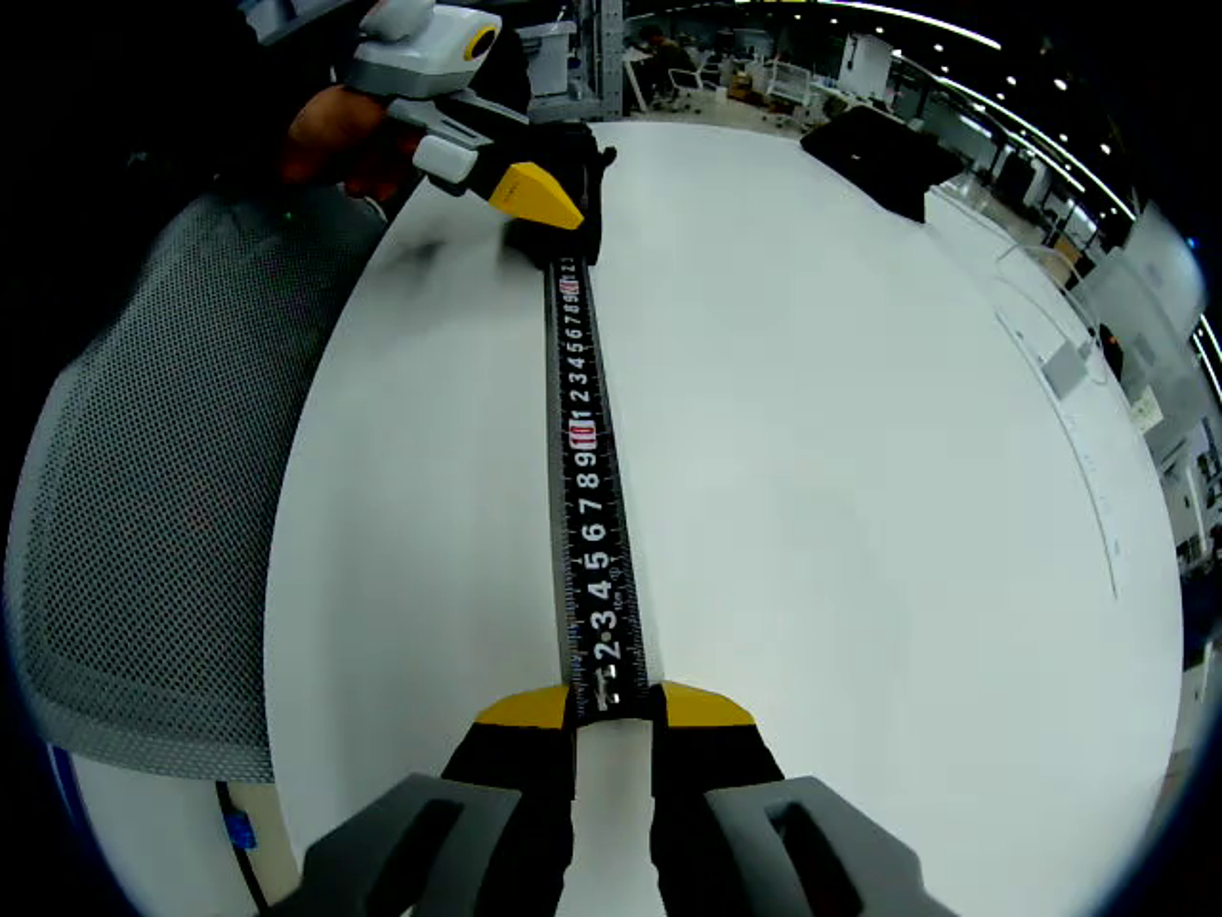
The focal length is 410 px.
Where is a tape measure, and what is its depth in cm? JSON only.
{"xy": [608, 679], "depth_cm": 10.7}
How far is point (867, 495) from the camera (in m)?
0.15
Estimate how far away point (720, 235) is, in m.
0.23
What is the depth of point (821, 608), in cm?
13.3
